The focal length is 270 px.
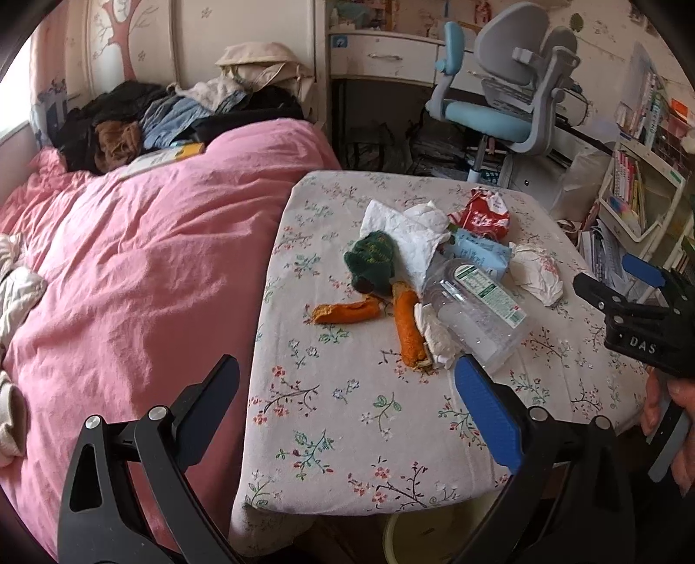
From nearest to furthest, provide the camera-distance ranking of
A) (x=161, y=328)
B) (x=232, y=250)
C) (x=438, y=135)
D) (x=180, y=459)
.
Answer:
(x=180, y=459), (x=161, y=328), (x=232, y=250), (x=438, y=135)

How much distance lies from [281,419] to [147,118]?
100.1cm

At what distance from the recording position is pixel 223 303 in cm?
25.1

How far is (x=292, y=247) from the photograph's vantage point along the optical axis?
12.52 inches

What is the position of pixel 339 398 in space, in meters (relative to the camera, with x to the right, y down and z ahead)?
(-0.004, 0.091, 0.195)

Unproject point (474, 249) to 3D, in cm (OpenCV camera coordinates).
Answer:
(14.3, -3.7, 27.2)

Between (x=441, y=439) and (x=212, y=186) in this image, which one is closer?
(x=441, y=439)

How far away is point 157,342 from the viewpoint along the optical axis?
191 mm

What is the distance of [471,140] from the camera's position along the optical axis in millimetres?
1269

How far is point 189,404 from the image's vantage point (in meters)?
0.070

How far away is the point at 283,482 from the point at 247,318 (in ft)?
0.535

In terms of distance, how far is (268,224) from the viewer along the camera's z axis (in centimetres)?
34.3

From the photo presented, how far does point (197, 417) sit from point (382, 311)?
0.207 meters

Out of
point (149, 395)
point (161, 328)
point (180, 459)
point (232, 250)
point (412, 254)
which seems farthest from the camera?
point (232, 250)

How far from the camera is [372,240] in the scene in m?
0.253

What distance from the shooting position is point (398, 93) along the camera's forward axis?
1210 mm

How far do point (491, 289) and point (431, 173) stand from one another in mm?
1025

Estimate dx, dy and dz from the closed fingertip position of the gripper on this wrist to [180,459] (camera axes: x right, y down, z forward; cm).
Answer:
(-4.8, 1.8, -7.6)

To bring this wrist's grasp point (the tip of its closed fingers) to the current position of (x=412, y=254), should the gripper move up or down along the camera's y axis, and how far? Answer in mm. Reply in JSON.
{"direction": "up", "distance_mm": 63}

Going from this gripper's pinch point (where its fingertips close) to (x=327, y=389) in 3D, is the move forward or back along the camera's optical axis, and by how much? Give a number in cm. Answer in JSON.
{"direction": "forward", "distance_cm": 7.0}

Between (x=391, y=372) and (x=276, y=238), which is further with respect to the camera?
(x=276, y=238)

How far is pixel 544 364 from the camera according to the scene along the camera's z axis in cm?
21.0

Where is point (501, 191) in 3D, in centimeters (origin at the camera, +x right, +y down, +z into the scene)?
(31.4, -18.4, 45.2)

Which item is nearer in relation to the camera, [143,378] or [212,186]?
[143,378]

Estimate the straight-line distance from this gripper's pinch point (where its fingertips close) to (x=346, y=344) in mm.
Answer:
103

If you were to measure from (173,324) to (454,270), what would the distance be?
0.261 meters

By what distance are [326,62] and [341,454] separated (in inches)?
43.28
